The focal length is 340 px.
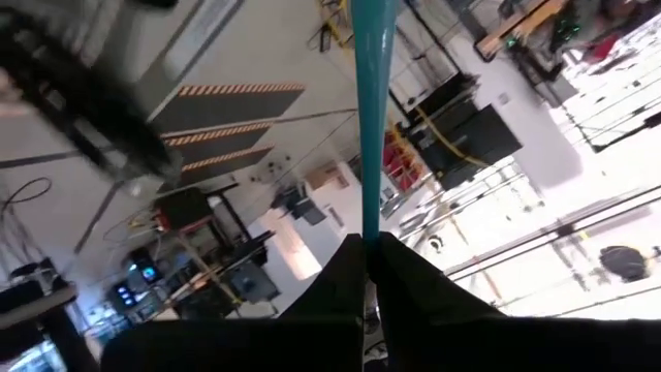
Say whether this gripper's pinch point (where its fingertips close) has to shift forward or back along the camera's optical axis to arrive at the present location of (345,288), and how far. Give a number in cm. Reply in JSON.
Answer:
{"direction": "back", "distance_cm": 4.2}

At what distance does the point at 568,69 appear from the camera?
2.71m

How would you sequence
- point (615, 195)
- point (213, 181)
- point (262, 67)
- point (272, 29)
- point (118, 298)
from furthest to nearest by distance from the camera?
point (118, 298) > point (213, 181) > point (615, 195) > point (262, 67) > point (272, 29)

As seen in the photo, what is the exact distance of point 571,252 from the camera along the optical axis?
3.19 m

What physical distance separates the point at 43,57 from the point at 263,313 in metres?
5.09

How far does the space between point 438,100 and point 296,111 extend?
1572 millimetres

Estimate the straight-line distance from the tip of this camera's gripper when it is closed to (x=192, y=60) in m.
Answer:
0.14

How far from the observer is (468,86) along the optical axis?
2.22m

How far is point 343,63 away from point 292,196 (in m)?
2.83

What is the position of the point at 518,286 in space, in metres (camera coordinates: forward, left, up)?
(3.544, -1.994, -1.067)

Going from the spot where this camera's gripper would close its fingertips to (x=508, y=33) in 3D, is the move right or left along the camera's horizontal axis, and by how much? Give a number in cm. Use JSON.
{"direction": "right", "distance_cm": 99.5}

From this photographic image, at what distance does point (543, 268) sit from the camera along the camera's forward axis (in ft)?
11.04

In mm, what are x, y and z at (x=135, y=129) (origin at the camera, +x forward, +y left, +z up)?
(204, 121, 35)

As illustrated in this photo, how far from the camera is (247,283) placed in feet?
11.97

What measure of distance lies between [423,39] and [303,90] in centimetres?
112.1

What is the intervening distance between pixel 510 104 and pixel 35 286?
131.12 inches

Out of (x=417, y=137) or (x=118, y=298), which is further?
(x=118, y=298)

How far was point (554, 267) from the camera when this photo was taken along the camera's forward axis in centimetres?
331.1

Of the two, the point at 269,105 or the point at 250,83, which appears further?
the point at 269,105

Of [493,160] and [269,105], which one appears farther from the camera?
[269,105]

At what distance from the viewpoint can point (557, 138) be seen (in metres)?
2.95

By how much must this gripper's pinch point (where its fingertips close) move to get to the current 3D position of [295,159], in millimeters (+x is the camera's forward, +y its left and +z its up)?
(4893, 562, 429)

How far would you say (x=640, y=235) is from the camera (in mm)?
2906

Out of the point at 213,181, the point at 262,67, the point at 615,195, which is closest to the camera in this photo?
the point at 262,67

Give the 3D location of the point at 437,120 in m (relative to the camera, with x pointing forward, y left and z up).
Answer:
(2.299, -0.722, 0.460)

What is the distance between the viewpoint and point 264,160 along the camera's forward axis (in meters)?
4.21

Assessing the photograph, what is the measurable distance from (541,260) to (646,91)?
1720 millimetres
